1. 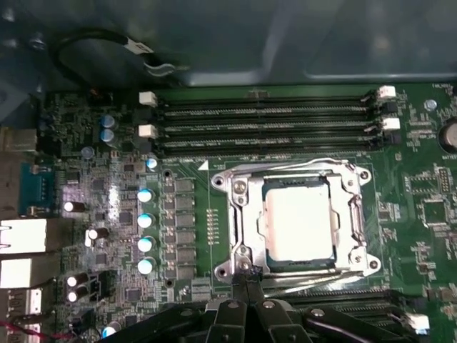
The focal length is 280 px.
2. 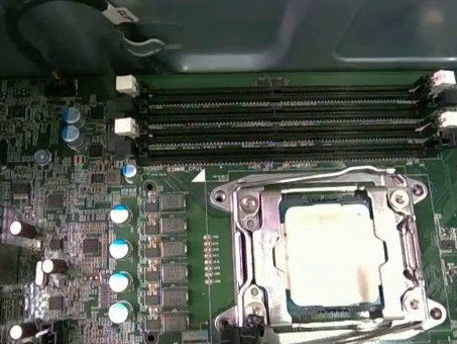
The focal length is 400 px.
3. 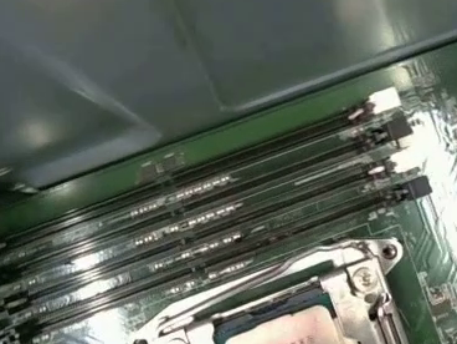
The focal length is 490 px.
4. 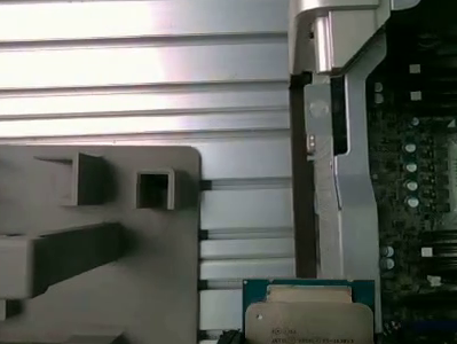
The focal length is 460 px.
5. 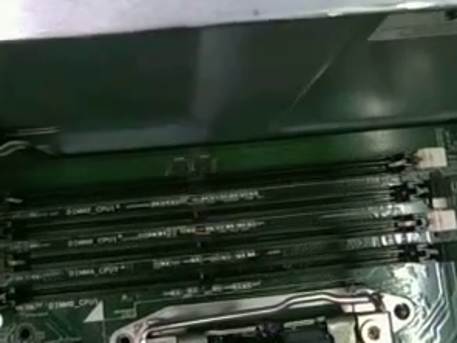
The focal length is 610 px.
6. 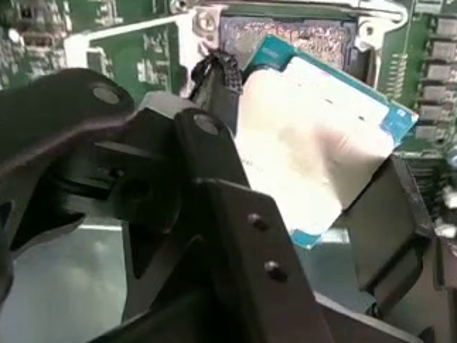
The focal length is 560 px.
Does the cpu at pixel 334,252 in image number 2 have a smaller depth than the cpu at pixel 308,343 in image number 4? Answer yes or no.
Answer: No
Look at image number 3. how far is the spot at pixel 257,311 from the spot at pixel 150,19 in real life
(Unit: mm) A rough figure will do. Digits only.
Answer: 113
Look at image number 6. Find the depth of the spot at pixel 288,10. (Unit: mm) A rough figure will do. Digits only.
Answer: 244
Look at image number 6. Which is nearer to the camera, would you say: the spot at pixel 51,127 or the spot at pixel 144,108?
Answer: spot at pixel 51,127
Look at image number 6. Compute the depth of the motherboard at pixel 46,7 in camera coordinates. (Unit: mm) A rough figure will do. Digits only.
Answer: 254
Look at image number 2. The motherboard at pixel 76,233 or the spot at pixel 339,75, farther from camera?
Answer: spot at pixel 339,75
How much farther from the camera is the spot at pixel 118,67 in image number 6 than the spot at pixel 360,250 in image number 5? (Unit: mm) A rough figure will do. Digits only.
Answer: 51
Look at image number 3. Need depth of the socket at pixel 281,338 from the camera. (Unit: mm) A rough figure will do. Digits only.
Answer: 165
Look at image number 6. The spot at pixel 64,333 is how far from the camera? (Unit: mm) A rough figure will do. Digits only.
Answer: 252
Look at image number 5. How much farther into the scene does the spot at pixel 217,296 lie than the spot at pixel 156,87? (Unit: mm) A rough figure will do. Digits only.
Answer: 67
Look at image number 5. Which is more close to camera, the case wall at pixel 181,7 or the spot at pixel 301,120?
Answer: case wall at pixel 181,7
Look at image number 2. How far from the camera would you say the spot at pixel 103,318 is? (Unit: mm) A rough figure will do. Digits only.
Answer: 169
